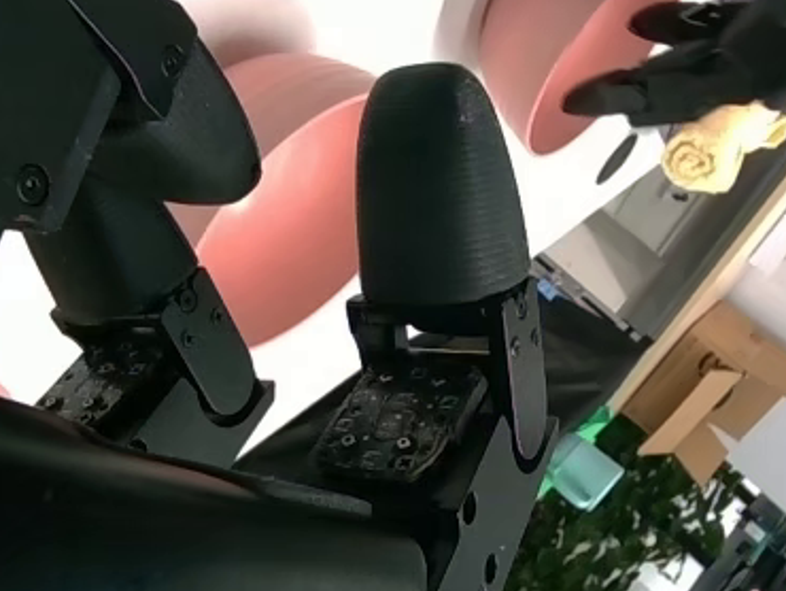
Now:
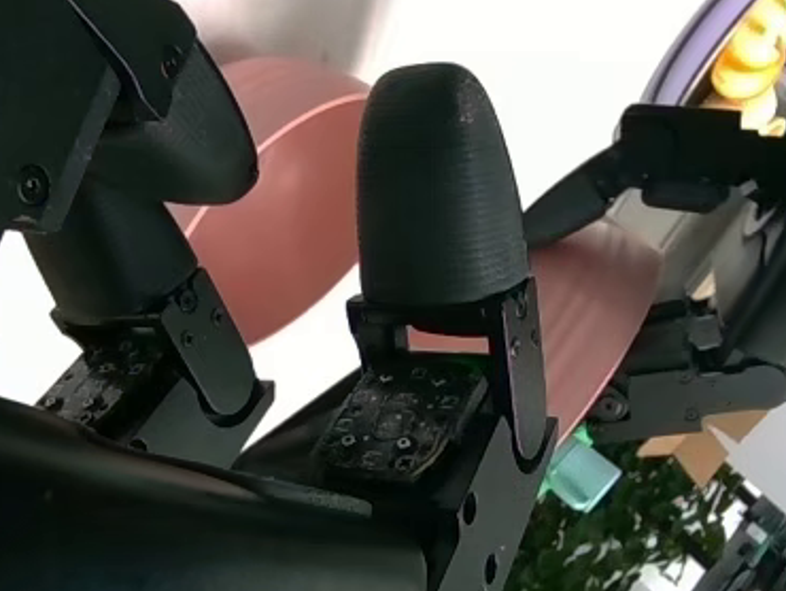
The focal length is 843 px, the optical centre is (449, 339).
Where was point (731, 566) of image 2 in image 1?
[730, 564]
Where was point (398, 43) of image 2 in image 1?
[402, 40]
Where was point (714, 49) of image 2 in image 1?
hidden
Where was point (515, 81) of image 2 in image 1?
hidden
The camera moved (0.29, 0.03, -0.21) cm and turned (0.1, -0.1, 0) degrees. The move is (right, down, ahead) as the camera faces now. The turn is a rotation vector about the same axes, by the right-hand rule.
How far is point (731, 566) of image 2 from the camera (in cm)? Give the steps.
Match in image 1: (730, 564)
Lens distortion: small
With the camera's turn undone = (730, 564) rotated by (-0.1, 0.1, 0) degrees = (732, 566)
Disparity in x = 732 − 731 = 1 px, too small to triangulate
Estimated depth ≈ 477.0 cm
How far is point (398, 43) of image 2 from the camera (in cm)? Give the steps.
Match in image 1: (402, 40)
Lens distortion: small
With the camera's turn undone = (402, 40) rotated by (-0.1, 0.1, 0) degrees = (404, 42)
Disparity in x = 404 − 398 = 6 px, too small to triangulate
Estimated depth ≈ 37.5 cm
